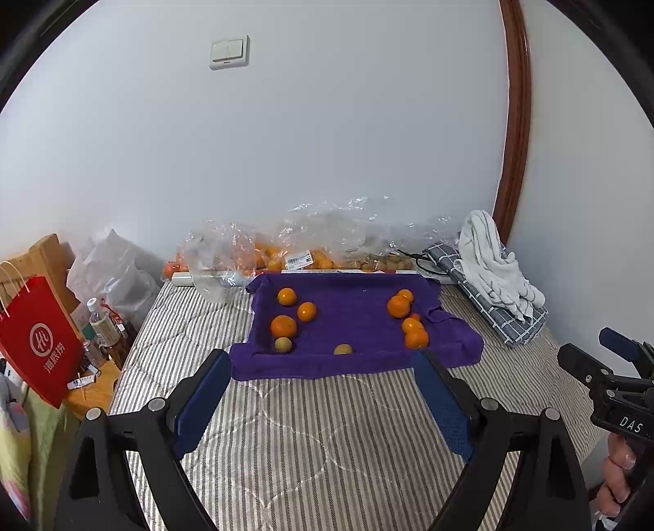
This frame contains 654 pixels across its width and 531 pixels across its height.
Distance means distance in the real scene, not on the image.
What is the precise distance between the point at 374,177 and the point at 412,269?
0.244 meters

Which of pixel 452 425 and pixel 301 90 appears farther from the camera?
pixel 301 90

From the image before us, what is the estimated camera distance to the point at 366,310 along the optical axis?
1.514 feet

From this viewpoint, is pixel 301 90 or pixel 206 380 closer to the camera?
pixel 206 380

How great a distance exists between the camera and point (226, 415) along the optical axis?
278 mm

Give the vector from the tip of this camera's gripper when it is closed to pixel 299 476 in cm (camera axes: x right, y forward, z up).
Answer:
(-2.6, 9.0, -18.2)

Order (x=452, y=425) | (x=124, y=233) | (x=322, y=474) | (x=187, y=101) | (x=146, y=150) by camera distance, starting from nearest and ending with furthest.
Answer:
(x=452, y=425) < (x=322, y=474) < (x=187, y=101) < (x=146, y=150) < (x=124, y=233)

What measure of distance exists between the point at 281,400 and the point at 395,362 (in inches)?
6.81

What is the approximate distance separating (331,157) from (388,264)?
0.284 metres

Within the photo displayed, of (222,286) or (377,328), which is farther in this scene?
(222,286)

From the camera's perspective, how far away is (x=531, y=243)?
0.556 meters

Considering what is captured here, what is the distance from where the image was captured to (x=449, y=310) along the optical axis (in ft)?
1.578

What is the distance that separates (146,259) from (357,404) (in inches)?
25.83

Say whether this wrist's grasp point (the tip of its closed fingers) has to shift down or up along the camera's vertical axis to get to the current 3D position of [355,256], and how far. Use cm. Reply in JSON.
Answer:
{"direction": "up", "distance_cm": 9.5}

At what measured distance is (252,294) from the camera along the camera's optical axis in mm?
490

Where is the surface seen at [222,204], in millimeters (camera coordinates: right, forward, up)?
(-240, 549, 190)

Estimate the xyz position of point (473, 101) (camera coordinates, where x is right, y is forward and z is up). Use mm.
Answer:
(412, 461, 498)

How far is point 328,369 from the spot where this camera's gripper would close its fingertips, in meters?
0.221

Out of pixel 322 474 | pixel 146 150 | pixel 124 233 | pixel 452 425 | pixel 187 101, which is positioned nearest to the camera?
pixel 452 425

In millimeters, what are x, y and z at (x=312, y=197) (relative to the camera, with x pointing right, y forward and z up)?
(-25, 576, 206)

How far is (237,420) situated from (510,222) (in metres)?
0.876

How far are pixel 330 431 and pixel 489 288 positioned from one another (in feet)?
1.372

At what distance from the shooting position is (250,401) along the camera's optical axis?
30.1 cm

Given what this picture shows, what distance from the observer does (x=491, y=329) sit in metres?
0.429

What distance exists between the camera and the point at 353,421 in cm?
28.5

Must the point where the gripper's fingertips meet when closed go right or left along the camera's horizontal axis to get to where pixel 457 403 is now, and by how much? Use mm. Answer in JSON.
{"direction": "right", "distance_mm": 46}

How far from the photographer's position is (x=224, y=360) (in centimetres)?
10.1
